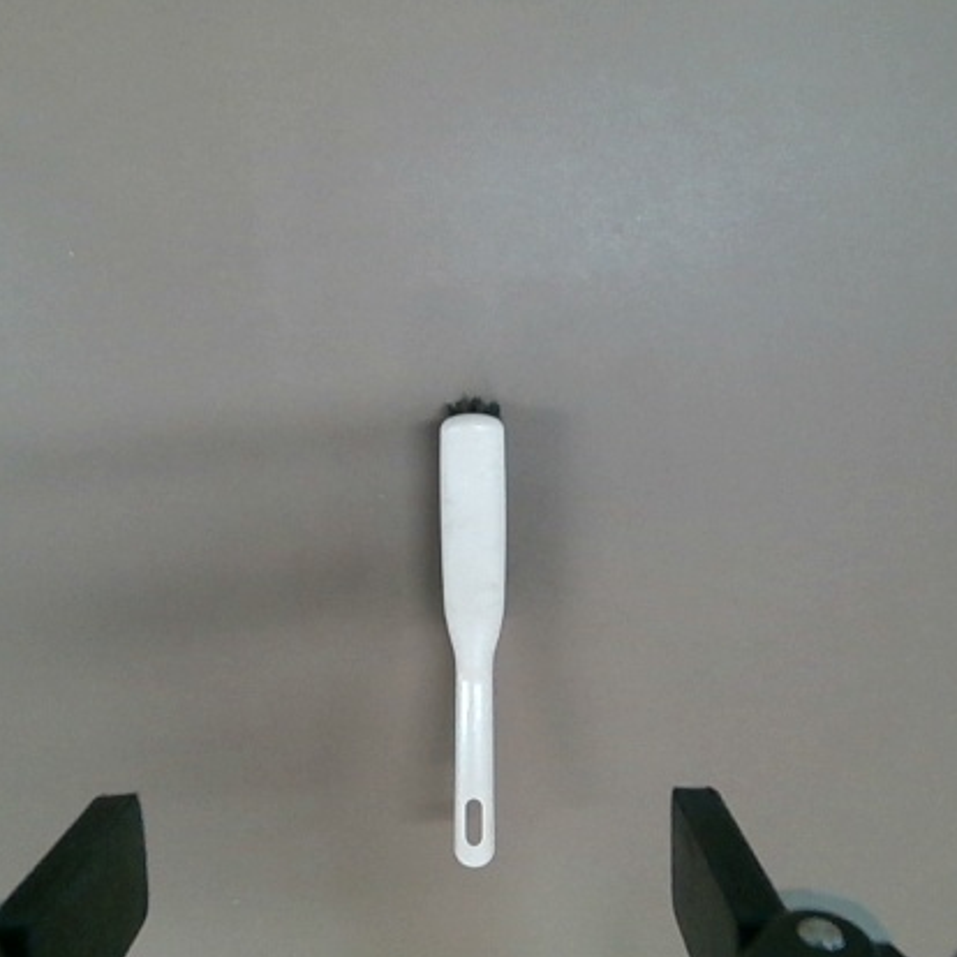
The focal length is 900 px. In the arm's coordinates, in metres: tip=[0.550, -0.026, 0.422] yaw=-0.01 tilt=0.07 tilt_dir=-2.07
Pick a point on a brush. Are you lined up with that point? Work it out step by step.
Brush: pixel (475, 488)
Spot straight below the gripper: (465, 466)
Gap right in the picture ≈ 0.005 m
Gap up in the picture ≈ -0.013 m
Picture right, in the arm's axes = (cos(yaw), sin(yaw)) = (cos(-0.01), sin(-0.01)) = (1.000, -0.010)
Picture up, in the arm's axes = (-sin(yaw), cos(yaw)) = (0.010, 1.000)
Move = gap right * picture right + gap up * picture up = 0.005 * (1.000, -0.010) + (-0.013) * (0.010, 1.000) = (0.005, -0.013) m
Goal = tip + move = (0.550, -0.026) + (0.005, -0.013) = (0.555, -0.039) m
Length of the move = sqrt(0.005^2 + (-0.013)^2) = 0.014 m
Lined up (within 0.02 m)? 0.014 < 0.02, so yes
